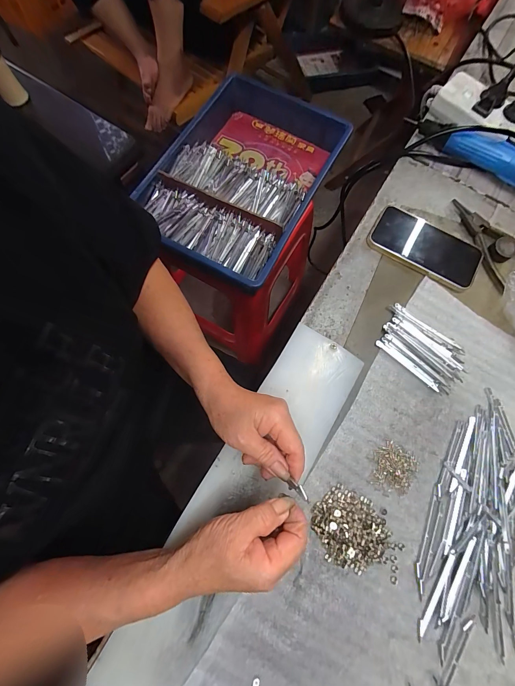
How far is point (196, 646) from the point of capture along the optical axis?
27.2 cm

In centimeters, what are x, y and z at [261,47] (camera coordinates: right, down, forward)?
(1.2, -92.9, 92.3)

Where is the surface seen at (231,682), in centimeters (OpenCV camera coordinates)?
(-2.4, 31.2, 27.0)

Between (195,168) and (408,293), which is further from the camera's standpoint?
(195,168)

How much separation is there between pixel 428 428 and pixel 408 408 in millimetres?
32

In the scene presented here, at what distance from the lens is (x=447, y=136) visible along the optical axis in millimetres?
413

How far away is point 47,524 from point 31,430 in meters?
0.091

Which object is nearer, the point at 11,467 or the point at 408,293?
the point at 11,467

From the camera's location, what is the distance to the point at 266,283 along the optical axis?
0.592 m

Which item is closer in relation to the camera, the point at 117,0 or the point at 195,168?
the point at 195,168

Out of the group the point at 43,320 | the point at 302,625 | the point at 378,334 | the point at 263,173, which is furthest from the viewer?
the point at 263,173

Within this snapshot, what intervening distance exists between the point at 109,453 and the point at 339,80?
5.153ft

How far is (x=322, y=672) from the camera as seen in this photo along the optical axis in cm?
27.6

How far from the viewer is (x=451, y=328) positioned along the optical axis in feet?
1.228

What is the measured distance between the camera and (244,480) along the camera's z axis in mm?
314

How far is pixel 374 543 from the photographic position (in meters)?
0.304

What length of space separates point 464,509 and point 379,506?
90 mm

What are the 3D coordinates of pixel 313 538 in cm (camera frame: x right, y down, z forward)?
(5.9, 20.5, 30.8)

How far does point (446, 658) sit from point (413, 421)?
221 millimetres

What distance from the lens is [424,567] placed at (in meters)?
0.305

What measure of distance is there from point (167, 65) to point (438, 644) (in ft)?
3.886

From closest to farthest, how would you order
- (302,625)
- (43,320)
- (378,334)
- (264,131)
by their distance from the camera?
(43,320) < (302,625) < (378,334) < (264,131)

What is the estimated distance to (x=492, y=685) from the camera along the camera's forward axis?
0.279m
